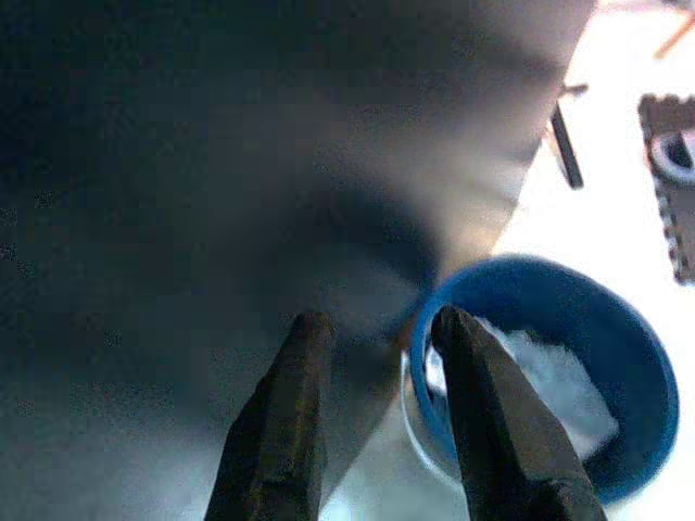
What's the spatial distance between point (655,165) and point (557,206), in centimetres? -> 24.6 centimetres
Next: depth of point (407,491) minus depth of point (573,456). Give it in centimetres. -> 56.6 centimetres
From this vantage point, how far off is point (557,206), in centimetres? -> 87.8 centimetres
Which is closer to where the photo was taken from, point (563,176) or point (569,361)? -> point (569,361)
nearer the camera? point (655,165) or point (653,339) -> point (653,339)
how far is it point (407,491) to point (573,456)
Give it in centimetres. -> 64.5 centimetres
